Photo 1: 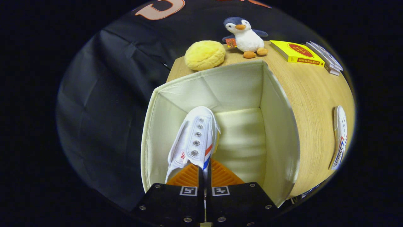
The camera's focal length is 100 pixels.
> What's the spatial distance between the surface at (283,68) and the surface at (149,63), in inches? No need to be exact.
A straight line from the surface at (283,68) to the surface at (149,63) would be 35 inches long.
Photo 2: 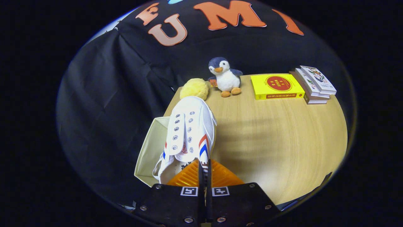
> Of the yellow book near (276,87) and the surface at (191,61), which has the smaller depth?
From the camera's viewpoint, the closer of the yellow book near (276,87) and the surface at (191,61) is the yellow book near (276,87).
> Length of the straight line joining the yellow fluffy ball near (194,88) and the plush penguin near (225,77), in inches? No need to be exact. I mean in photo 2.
The direct distance between the yellow fluffy ball near (194,88) and the plush penguin near (225,77) works out to 7 inches.
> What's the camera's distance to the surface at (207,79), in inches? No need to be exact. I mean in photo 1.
The depth at the surface at (207,79) is 6 inches.
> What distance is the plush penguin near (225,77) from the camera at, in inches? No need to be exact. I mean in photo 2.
The z-distance from the camera to the plush penguin near (225,77) is 18 inches.
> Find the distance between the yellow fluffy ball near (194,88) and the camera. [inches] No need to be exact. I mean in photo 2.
The yellow fluffy ball near (194,88) sits 20 inches from the camera.
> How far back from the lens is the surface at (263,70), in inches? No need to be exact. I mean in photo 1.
The z-distance from the camera to the surface at (263,70) is 5 inches.
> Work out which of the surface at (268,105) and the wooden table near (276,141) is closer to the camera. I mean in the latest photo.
Of the surface at (268,105) and the wooden table near (276,141), nearest the camera position is the wooden table near (276,141).
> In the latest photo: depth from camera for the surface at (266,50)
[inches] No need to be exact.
The distance from the camera to the surface at (266,50) is 16 inches.
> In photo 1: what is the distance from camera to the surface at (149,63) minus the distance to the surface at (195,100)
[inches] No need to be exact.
The depth gap between the surface at (195,100) and the farther surface at (149,63) is 17 inches.
